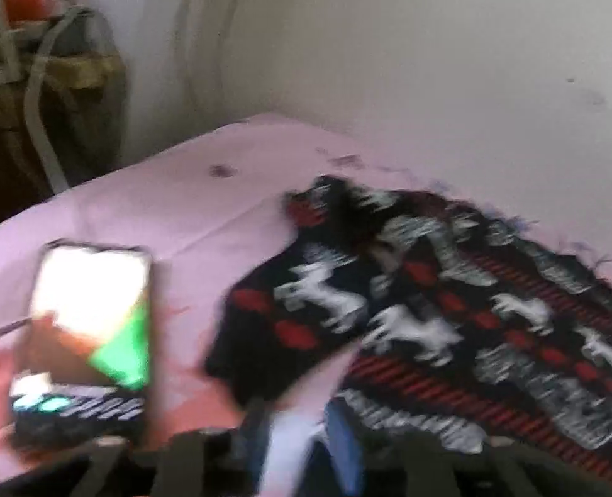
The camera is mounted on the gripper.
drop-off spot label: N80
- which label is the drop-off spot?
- N80
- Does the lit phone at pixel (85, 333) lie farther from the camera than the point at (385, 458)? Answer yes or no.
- Yes.
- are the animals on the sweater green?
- No, they're white.
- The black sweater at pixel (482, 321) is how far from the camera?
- Approx. 359 mm.
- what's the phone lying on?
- The phone is lying on the pink bed sheet.
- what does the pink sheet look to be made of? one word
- Fabric
